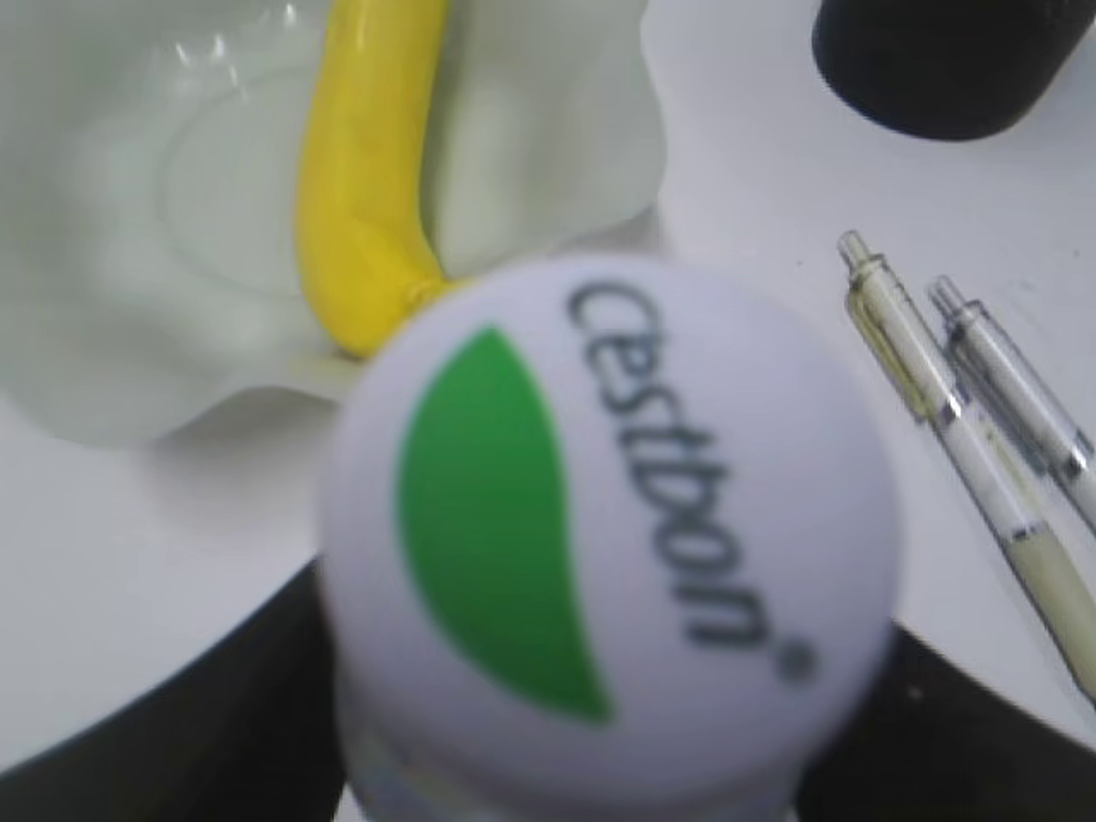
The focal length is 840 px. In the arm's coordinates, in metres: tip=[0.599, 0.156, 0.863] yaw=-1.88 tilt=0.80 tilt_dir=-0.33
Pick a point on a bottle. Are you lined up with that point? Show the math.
Bottle: at (942, 69)
Where the gripper would land, going straight down: (552, 685)
Error right in the picture ≈ 0.116 m
Error up in the picture ≈ 0.173 m
Picture right, in the arm's axes = (cos(yaw), sin(yaw)) = (cos(-1.88), sin(-1.88)) = (-0.304, -0.953)
Picture up, in the arm's axes = (-sin(yaw), cos(yaw)) = (0.953, -0.304)
Move = error right * picture right + error up * picture up = 0.116 * (-0.304, -0.953) + 0.173 * (0.953, -0.304) = (0.130, -0.163) m
Goal = tip + move = (0.599, 0.156) + (0.130, -0.163) = (0.729, -0.007) m
Distance to move = sqrt(0.130^2 + (-0.163)^2) = 0.208 m
Lined up (within 0.02 m)? 0.208 >= 0.02, so no
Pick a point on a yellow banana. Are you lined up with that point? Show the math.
Yellow banana: at (370, 269)
Where the gripper would land, going straight down: (552, 685)
Error right in the picture ≈ -0.044 m
Error up in the picture ≈ 0.089 m
Picture right, in the arm's axes = (cos(yaw), sin(yaw)) = (cos(-1.88), sin(-1.88)) = (-0.304, -0.953)
Picture up, in the arm's axes = (-sin(yaw), cos(yaw)) = (0.953, -0.304)
Move = error right * picture right + error up * picture up = -0.044 * (-0.304, -0.953) + 0.089 * (0.953, -0.304) = (0.098, 0.015) m
Goal = tip + move = (0.599, 0.156) + (0.098, 0.015) = (0.697, 0.171) m
Distance to move = sqrt(0.098^2 + 0.015^2) = 0.099 m
Lined up (within 0.02 m)? 0.099 >= 0.02, so no
